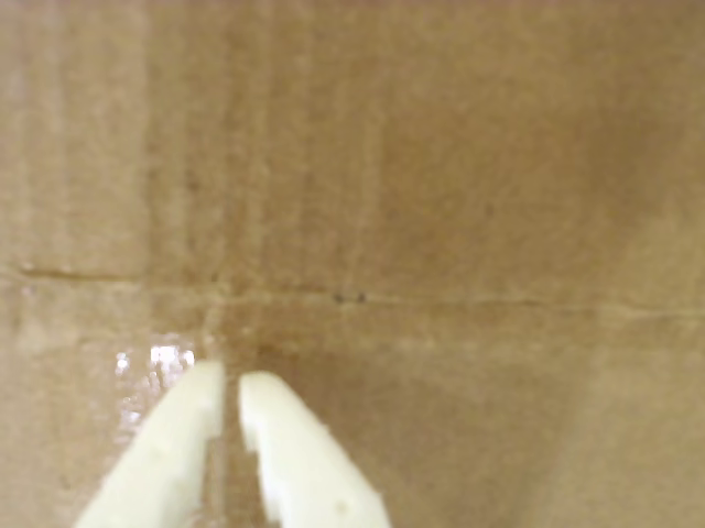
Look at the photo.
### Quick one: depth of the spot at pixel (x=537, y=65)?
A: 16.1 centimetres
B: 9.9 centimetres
B: 9.9 centimetres

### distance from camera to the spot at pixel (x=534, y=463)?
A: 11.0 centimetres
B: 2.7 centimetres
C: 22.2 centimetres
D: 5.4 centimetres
A: 11.0 centimetres

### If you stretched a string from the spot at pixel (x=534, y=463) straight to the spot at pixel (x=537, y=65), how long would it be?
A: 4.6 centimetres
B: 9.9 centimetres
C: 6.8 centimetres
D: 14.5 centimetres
A: 4.6 centimetres

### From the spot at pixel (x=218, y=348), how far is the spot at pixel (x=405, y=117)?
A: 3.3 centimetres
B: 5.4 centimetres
A: 3.3 centimetres

